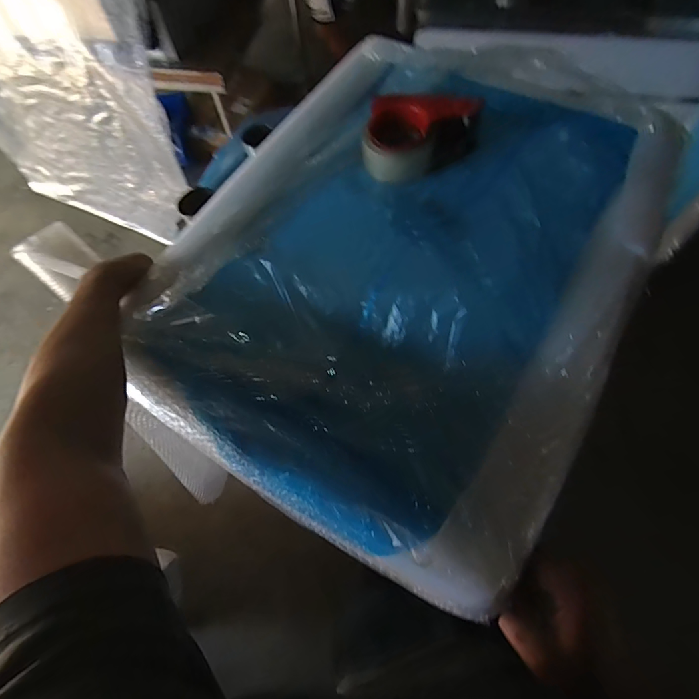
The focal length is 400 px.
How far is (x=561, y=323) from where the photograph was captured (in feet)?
1.381

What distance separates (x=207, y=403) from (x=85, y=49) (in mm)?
1306

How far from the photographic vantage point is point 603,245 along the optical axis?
1.552 feet

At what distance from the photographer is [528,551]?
1.107ft

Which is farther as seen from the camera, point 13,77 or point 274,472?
point 13,77

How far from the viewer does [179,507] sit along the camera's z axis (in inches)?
58.46

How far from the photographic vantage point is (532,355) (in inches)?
15.77

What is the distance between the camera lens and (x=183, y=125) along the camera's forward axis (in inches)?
76.47

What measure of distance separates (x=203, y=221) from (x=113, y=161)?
1.272 metres

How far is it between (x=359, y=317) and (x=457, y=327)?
0.106 m

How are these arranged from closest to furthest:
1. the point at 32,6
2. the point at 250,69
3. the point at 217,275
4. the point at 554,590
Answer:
the point at 554,590, the point at 217,275, the point at 32,6, the point at 250,69

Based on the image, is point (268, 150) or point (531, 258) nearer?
point (531, 258)

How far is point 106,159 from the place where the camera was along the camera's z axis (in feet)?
4.832

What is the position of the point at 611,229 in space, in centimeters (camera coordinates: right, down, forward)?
(31.9, -14.6, 47.5)

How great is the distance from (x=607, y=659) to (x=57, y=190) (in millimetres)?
2390

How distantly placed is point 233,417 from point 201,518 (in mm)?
1237

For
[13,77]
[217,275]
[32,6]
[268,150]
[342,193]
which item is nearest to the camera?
[217,275]

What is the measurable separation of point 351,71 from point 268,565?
1439mm

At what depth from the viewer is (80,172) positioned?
1665mm

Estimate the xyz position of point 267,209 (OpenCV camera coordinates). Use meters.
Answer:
(-0.109, -0.188, 0.527)

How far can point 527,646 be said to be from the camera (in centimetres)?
32.4

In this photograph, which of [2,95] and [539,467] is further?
[2,95]

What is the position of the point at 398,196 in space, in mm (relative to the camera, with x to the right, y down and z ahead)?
(68, -213, 546)
